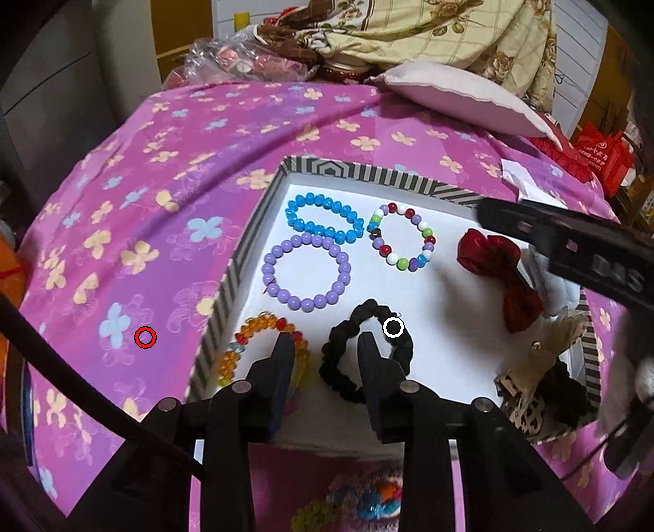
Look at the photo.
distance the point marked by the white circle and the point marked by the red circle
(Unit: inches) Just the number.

7.5

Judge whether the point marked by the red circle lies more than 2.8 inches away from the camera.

yes

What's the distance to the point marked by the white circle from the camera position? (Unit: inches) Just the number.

6.5

